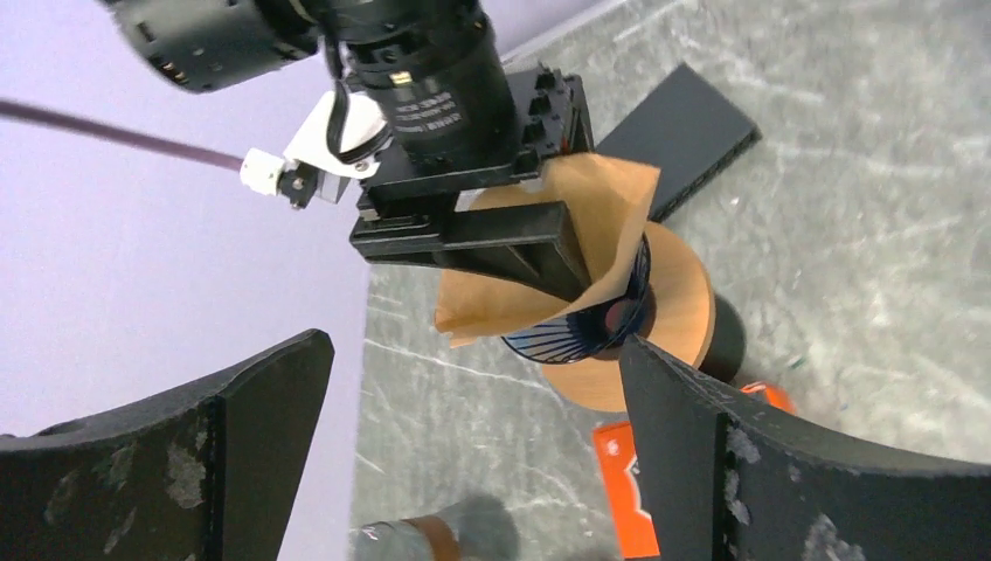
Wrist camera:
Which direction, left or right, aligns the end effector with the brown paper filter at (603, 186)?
right
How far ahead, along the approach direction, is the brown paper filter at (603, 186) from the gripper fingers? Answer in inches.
3.7
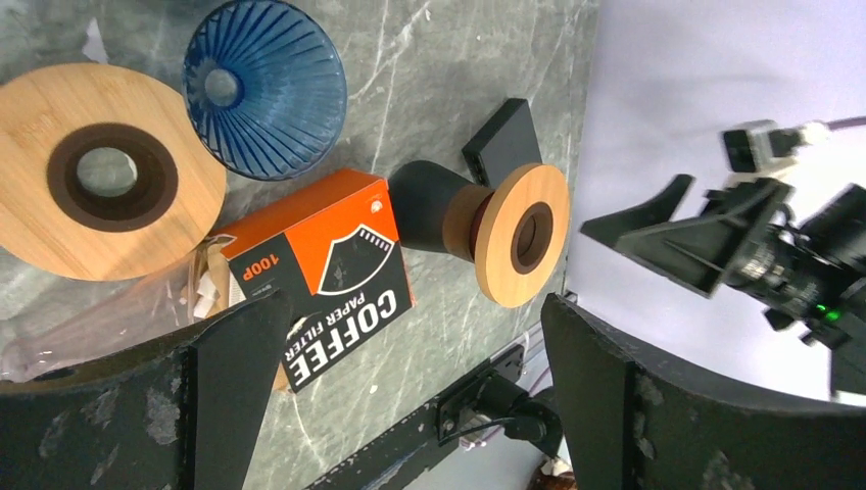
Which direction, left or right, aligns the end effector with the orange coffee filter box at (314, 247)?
left
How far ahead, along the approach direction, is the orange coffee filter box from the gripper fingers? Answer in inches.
4.6
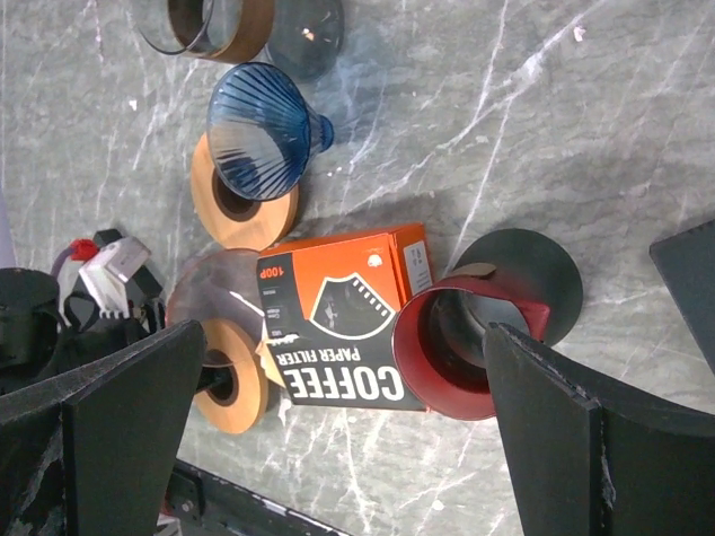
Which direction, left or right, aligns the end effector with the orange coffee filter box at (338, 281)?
left
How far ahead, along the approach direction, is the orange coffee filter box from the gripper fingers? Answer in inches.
5.7
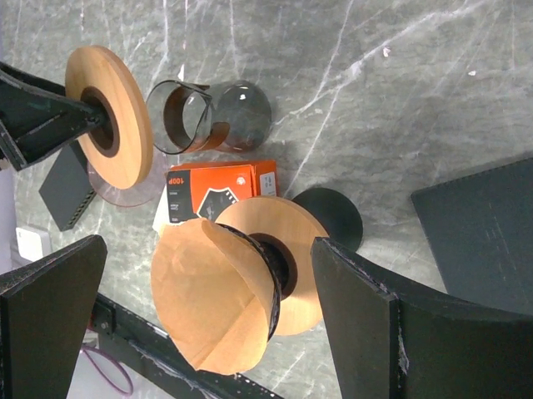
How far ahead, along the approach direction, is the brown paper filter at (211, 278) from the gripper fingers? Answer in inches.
2.2
